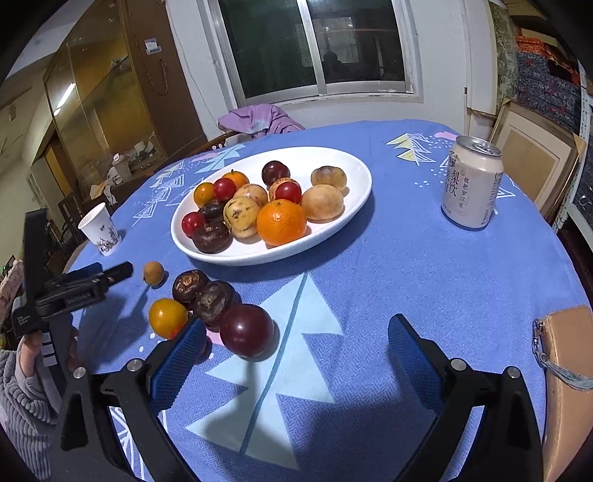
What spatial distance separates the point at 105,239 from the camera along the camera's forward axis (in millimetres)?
308

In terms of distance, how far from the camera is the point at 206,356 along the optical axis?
0.17 meters

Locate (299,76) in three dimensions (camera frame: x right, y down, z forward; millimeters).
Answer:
(7, -1087, 1097)

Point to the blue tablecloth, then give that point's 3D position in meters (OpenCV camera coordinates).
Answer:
(426, 267), at (0.116, 0.013, 0.183)

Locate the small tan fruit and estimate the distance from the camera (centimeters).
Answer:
(153, 273), 22.5 centimeters

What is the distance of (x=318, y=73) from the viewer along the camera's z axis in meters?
1.04

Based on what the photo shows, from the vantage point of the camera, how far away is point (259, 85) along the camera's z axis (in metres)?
1.18

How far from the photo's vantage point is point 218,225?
239mm

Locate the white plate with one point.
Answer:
(356, 193)

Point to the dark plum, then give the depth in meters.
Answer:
[247, 331], 0.144 meters

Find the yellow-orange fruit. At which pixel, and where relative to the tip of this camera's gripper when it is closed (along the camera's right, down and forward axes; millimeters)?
(168, 318), offset (-111, 19, 36)

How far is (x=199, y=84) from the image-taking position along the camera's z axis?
1.05 metres

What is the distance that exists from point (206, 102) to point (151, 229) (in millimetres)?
1271

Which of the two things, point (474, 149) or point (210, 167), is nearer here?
point (474, 149)

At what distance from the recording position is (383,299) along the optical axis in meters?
0.17

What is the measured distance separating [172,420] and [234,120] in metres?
1.21

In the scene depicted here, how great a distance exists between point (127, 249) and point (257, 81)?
1390 millimetres

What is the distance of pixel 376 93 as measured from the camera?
1.04 m

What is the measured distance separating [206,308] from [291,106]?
134.4 cm

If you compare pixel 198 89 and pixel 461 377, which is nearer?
pixel 461 377

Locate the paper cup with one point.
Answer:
(100, 230)

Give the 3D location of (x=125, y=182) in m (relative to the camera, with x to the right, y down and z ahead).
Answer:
(-1.015, -0.415, 1.009)

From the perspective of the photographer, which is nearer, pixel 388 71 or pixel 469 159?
pixel 469 159
